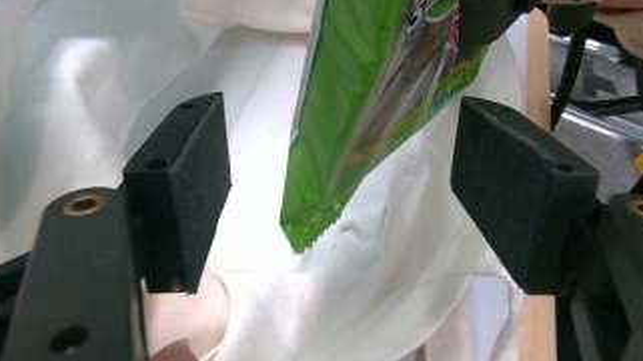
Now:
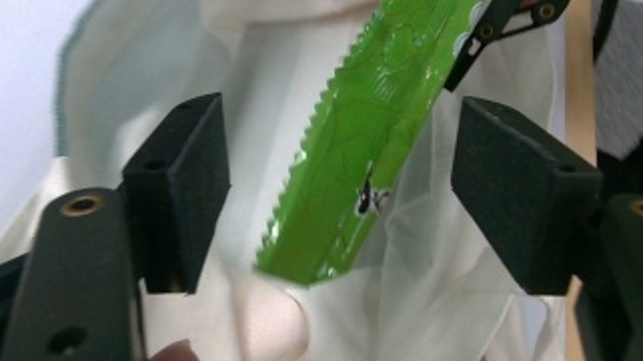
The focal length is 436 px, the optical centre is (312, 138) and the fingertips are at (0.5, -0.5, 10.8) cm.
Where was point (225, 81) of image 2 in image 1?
[188, 71]
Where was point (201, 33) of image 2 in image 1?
[174, 13]
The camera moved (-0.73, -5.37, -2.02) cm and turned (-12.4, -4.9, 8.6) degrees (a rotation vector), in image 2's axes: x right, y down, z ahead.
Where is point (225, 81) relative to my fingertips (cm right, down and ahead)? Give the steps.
In image 1: (188, 71)
Lens distortion: small
With the camera's turn undone = (188, 71) rotated by (12.4, 4.9, -8.6) degrees = (206, -10)
Disparity in y = -10 - 81 = -91 px
Pixels from centre = -10 - 138 = -148 px
Depth = (focal length * move down - pixels from centre * move ahead) / disparity = (436 * (-5.37) - (-148) * (-2.02)) / (-91) = (-2341.32 - 298.96) / (-91) = -2640.28 / (-91) = 29.0 cm
Right of the camera = (x - centre x) * depth / focal length = (225 - 312) * 29.0 / 436 = -5.8 cm
Down from the camera = (y - centre y) * depth / focal length = (81 - 138) * 29.0 / 436 = -3.8 cm
From the fingertips = (right, down, depth) - fingertips = (-5.8, -3.8, 29.0) - (0.5, -0.5, 10.8) = (-6.3, -3.3, 18.2) cm
Between the fingers? no
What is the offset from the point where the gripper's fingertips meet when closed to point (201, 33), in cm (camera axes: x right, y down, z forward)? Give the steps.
In image 1: (174, 13)
Lens distortion: small
With the camera's turn undone = (174, 13) rotated by (12.4, 4.9, -8.6) degrees = (179, -71)
Disparity in y = -71 - 33 = -104 px
Pixels from centre = -71 - 138 = -209 px
Depth = (focal length * move down - pixels from centre * move ahead) / disparity = (436 * (-5.37) - (-209) * (-2.02)) / (-104) = (-2341.32 - 422.18) / (-104) = -2763.5 / (-104) = 26.6 cm
Right of the camera = (x - centre x) * depth / focal length = (201 - 312) * 26.6 / 436 = -6.8 cm
Down from the camera = (y - centre y) * depth / focal length = (33 - 138) * 26.6 / 436 = -6.4 cm
From the fingertips = (right, down, depth) - fingertips = (-6.8, -6.4, 26.6) - (0.5, -0.5, 10.8) = (-7.3, -5.9, 15.8) cm
Between the fingers? no
